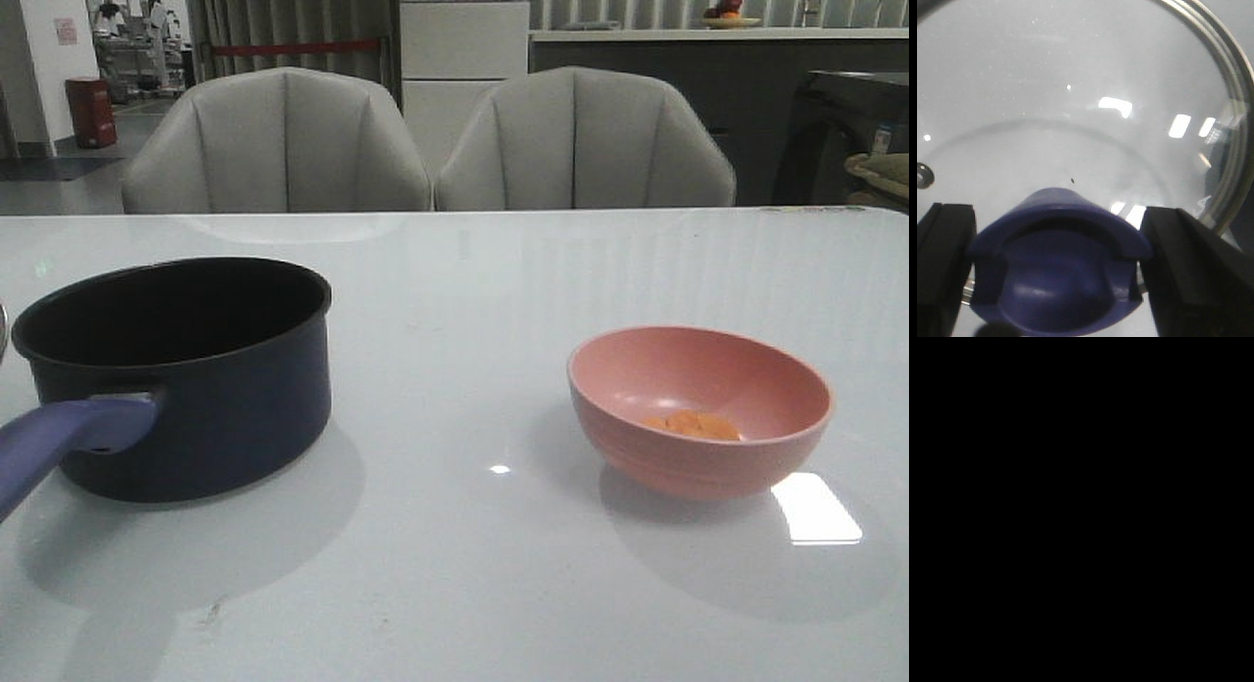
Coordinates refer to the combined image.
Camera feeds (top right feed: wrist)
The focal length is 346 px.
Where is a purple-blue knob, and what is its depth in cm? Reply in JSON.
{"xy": [1059, 263], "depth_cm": 9.9}
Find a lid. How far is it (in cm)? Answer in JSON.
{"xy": [1042, 111], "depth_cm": 20.7}
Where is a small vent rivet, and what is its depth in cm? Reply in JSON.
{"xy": [919, 175], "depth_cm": 20.6}
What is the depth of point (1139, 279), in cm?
10.8
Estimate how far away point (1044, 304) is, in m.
0.10
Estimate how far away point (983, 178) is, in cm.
21.0
